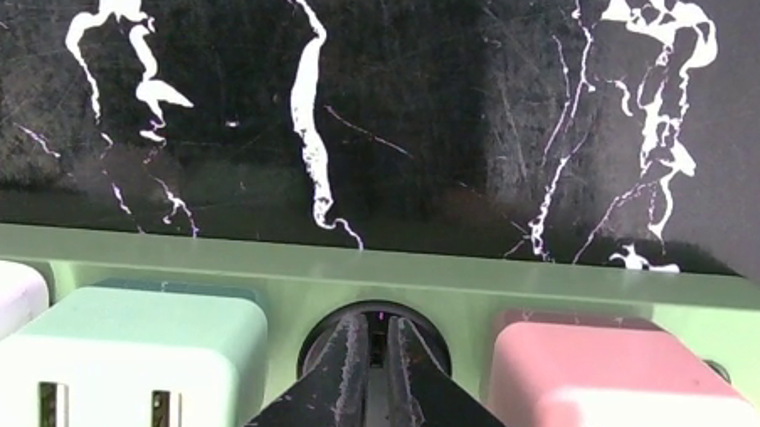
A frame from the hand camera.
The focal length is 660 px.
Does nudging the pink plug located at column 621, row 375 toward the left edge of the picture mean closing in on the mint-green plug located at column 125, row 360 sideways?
yes
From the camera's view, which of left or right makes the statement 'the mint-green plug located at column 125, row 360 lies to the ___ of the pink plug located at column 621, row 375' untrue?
right
